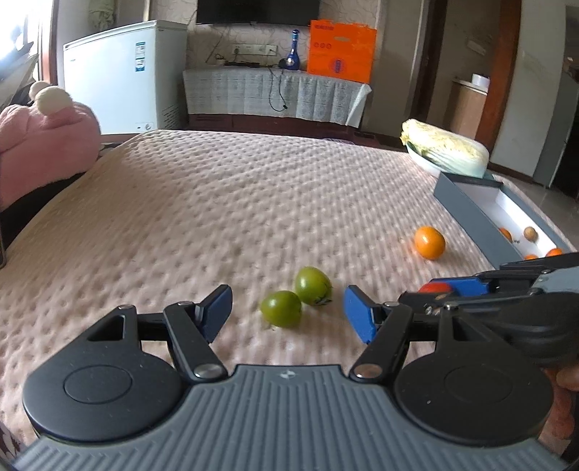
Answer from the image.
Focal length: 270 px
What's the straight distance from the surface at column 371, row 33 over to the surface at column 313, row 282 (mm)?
1686 mm

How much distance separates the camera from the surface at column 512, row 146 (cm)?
199.2 cm

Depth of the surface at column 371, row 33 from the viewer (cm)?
126.7 cm

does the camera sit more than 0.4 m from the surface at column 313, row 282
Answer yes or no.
no

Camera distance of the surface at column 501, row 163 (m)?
2.135 m

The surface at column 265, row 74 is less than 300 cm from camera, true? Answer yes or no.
yes

